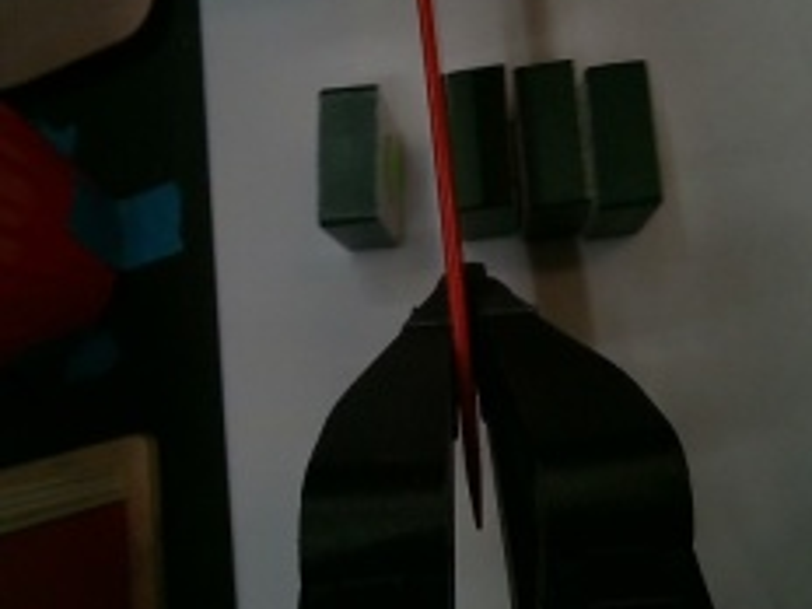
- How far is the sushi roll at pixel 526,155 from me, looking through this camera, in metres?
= 0.167
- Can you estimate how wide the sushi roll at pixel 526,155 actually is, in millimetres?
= 19
